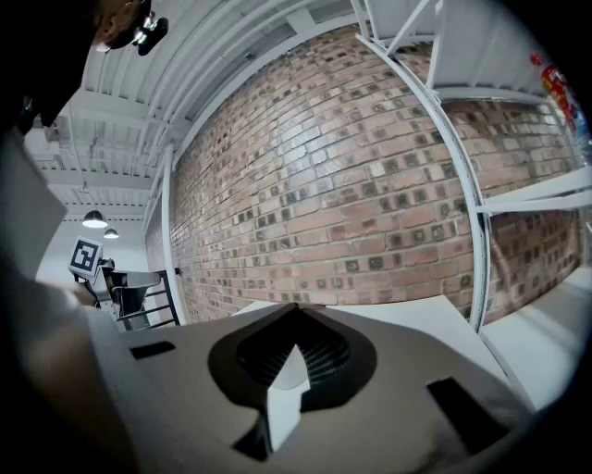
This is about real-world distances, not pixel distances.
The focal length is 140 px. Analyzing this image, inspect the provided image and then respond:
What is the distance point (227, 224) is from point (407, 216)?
88.9 centimetres

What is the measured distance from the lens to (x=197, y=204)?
1034 millimetres

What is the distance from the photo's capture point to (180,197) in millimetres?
1288

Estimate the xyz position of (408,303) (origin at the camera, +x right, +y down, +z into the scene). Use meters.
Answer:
(0.364, 0.225, 0.358)

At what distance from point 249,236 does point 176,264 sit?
1.573 metres

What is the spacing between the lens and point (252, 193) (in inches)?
27.12

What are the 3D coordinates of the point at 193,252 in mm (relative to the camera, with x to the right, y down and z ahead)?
(-940, 164, 1100)

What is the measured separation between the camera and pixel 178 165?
140.1 centimetres

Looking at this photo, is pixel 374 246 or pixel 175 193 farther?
pixel 175 193

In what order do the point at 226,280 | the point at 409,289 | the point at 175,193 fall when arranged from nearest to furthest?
the point at 409,289 < the point at 226,280 < the point at 175,193

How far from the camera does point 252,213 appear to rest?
692mm

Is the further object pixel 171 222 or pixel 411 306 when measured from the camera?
pixel 171 222

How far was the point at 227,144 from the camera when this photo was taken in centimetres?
81.4

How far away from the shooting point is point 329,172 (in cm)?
49.0

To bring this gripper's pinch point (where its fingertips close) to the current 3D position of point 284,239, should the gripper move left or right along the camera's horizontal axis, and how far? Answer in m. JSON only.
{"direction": "left", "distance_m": 0.047}

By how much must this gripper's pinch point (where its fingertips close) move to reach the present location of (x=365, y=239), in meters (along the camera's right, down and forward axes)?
(0.237, -0.036, 0.333)

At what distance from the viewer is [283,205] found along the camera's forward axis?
59.5 centimetres

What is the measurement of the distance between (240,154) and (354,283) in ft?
2.921

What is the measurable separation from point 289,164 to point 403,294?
0.667 meters

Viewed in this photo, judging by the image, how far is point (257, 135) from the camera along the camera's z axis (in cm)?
66.9

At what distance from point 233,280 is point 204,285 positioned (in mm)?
471

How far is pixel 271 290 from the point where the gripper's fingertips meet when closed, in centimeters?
59.5

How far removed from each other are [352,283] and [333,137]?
55.7 cm

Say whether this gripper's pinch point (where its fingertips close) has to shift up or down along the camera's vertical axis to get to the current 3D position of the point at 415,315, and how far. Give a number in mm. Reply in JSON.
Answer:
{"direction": "down", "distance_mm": 173}

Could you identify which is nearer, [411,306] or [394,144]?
[411,306]

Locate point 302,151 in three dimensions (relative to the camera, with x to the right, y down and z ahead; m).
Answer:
(0.021, -0.351, 0.541)

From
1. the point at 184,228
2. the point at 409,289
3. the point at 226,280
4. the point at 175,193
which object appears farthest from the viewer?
the point at 175,193
